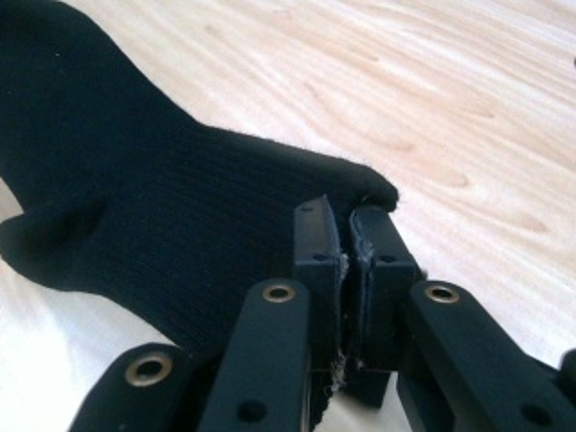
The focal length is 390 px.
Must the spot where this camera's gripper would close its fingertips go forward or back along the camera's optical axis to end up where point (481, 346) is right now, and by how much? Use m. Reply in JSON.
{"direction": "back", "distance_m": 0.055}

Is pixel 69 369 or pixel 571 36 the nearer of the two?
pixel 69 369

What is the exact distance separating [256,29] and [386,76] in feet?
0.406

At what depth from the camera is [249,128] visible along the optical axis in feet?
0.909

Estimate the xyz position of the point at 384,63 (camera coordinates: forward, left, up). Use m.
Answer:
(0.307, -0.076, 0.121)

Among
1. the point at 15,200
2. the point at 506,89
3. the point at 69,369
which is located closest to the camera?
the point at 69,369

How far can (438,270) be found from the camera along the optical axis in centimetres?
21.2

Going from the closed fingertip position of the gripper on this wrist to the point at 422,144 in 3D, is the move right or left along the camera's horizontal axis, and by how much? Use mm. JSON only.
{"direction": "right", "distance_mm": 78}

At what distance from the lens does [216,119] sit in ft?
0.932

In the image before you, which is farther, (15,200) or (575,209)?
(15,200)

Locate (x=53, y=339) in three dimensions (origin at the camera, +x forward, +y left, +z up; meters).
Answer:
(0.205, 0.122, -0.064)

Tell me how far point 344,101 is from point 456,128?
8.1cm

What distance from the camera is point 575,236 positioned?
218 mm

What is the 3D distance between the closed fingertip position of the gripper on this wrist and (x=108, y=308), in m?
0.153

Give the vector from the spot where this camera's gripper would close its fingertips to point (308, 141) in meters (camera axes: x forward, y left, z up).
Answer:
(0.155, -0.002, 0.057)

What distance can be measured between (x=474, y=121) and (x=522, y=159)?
42 millimetres

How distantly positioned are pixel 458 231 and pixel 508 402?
191 mm

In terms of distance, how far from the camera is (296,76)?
0.304m

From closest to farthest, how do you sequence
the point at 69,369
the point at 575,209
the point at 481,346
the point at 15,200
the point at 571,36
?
the point at 481,346, the point at 69,369, the point at 575,209, the point at 15,200, the point at 571,36

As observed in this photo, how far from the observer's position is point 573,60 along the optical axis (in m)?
0.297

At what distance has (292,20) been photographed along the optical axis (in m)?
0.344

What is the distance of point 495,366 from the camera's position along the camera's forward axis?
53 millimetres

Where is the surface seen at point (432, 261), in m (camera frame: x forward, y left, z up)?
(0.215, -0.081, -0.025)

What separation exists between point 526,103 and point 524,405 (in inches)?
11.36

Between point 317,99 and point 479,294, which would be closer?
point 479,294

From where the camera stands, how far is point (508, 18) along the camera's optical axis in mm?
329

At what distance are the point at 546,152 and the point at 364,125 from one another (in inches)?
4.72
